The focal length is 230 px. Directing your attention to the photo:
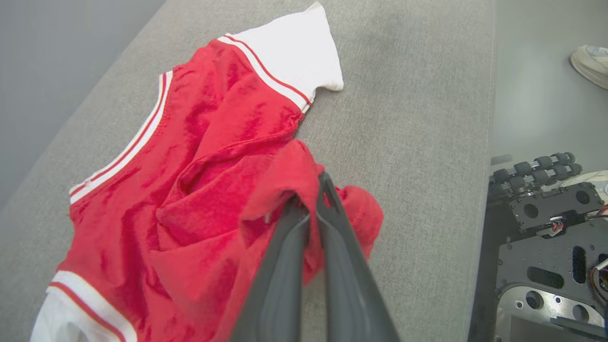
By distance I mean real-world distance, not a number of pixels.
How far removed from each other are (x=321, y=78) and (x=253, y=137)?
9.9 cm

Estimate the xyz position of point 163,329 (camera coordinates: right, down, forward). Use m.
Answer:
(-0.103, 0.122, 0.165)

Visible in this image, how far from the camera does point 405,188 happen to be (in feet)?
0.703

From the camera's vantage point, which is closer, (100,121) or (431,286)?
(431,286)

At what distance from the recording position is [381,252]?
0.194 meters

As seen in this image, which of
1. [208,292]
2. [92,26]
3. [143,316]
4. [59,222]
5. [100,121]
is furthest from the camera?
[92,26]

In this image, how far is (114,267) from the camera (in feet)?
0.551

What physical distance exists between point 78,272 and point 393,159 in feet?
0.888

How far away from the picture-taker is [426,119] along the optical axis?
23.9cm

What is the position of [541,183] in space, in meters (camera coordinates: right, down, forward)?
(0.353, 0.030, 0.328)

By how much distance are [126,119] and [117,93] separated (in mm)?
54

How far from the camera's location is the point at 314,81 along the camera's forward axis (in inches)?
9.68

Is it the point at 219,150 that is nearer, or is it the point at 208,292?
the point at 208,292

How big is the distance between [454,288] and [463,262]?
0.024 m

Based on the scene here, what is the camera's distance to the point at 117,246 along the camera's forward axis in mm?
174

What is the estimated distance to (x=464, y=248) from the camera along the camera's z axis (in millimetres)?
199

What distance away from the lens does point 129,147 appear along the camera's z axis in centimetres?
23.7
